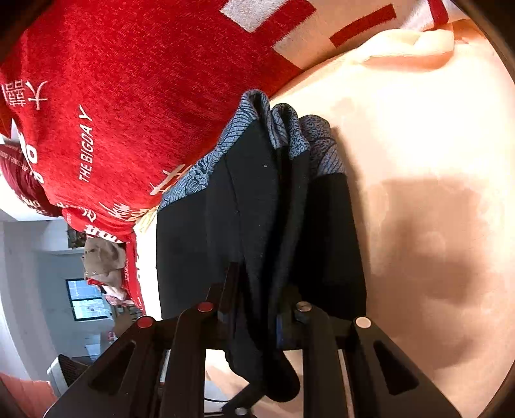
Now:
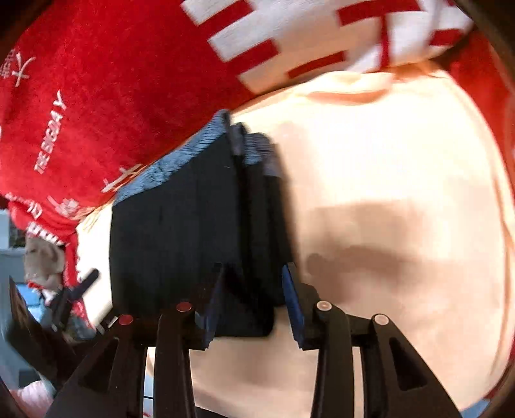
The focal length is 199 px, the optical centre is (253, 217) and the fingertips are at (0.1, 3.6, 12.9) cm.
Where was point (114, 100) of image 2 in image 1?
[136, 102]
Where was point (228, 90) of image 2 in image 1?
[265, 68]
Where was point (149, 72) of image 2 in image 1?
[164, 64]
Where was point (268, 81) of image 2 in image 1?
[311, 51]
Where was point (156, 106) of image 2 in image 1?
[183, 100]
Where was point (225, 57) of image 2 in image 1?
[247, 28]
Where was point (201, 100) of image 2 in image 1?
[234, 84]
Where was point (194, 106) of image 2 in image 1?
[228, 94]
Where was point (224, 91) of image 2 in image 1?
[259, 70]
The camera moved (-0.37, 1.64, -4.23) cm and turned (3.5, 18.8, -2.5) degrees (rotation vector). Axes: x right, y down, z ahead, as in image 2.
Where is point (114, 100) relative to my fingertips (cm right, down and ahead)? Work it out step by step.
In image 1: (136, 102)
Lens distortion: too large to triangulate
Depth by eye ≈ 17.0 cm
Right of the camera ≈ -17.3 cm
Down from the camera ≈ -14.6 cm
From the fingertips = (right, down, depth) − fingertips = (-17.3, -14.6, 17.0) − (0.1, 3.6, 12.9) = (-17.4, -18.2, 4.1) cm
Would closing now pinch that exact spot? no
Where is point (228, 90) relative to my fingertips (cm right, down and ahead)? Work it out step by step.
In image 1: (265, 68)
Lens distortion: too large to triangulate
Depth by eye ≈ 18.6 cm
Right of the camera ≈ -2.7 cm
Down from the camera ≈ -14.0 cm
From the fingertips = (right, down, depth) − fingertips = (-2.7, -14.0, 18.6) − (0.1, 3.6, 12.9) = (-2.8, -17.6, 5.7) cm
Would closing now pinch that exact spot? no
